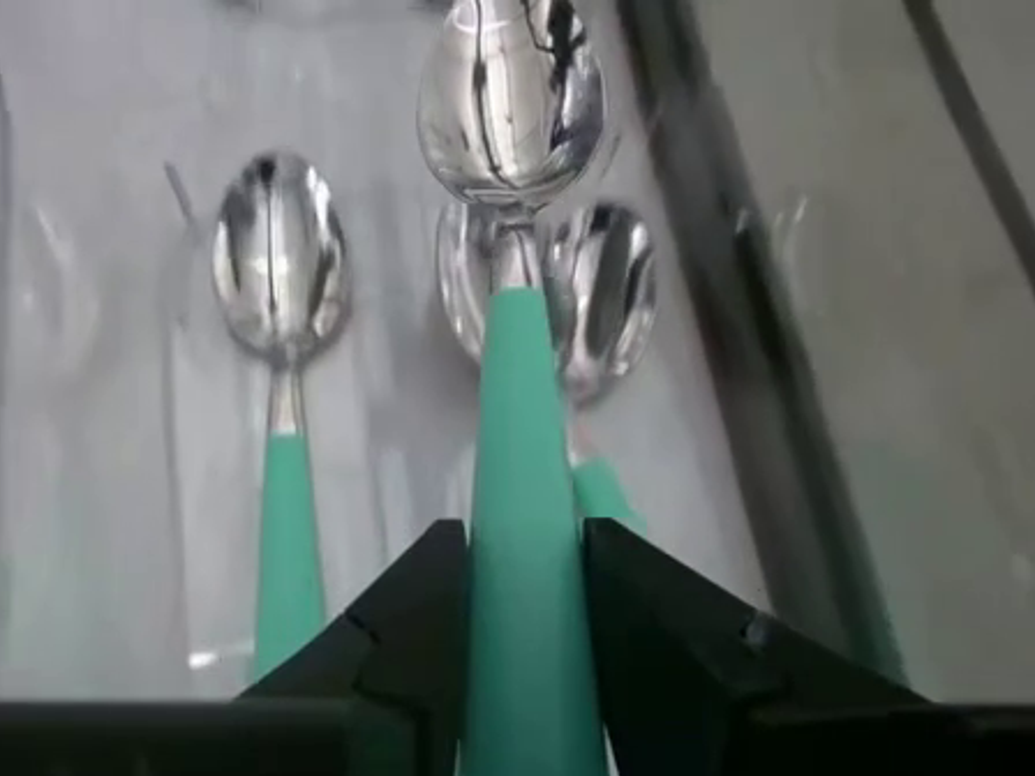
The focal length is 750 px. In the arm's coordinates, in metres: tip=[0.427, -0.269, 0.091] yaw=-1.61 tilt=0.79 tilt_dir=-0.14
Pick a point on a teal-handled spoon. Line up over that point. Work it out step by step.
Teal-handled spoon: pixel (514, 347)
Going straight down, the gripper lands at: (522, 546)
Gap right in the picture ≈ -0.001 m
Gap up in the picture ≈ 0.031 m
Picture right, in the arm's axes = (cos(yaw), sin(yaw)) = (cos(-1.61), sin(-1.61)) = (-0.039, -0.999)
Picture up, in the arm's axes = (-sin(yaw), cos(yaw)) = (0.999, -0.039)
Move = gap right * picture right + gap up * picture up = -0.001 * (-0.039, -0.999) + 0.031 * (0.999, -0.039) = (0.031, 0.000) m
Target = tip + move = (0.427, -0.269) + (0.031, 0.000) = (0.458, -0.269) m
Length of the move = sqrt(0.031^2 + 0.000^2) = 0.031 m
Already lined up (within 0.02 m)? 0.031 >= 0.02, so no
